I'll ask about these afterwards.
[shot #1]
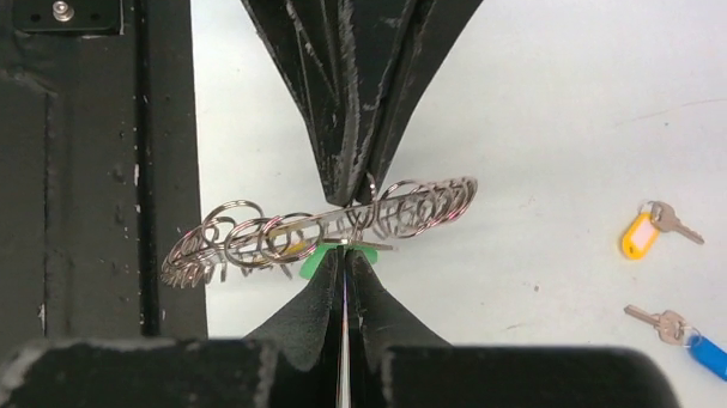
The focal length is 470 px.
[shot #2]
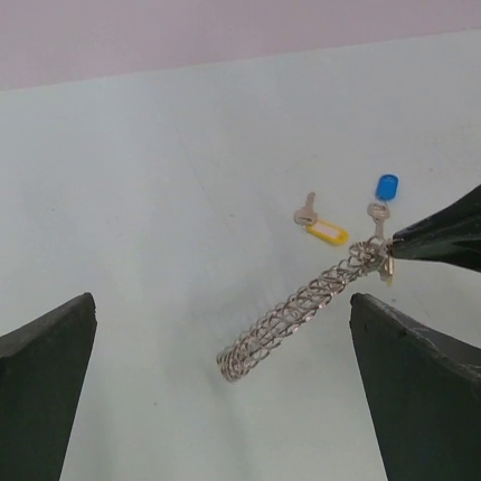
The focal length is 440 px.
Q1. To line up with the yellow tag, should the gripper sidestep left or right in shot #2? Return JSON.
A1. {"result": "right"}

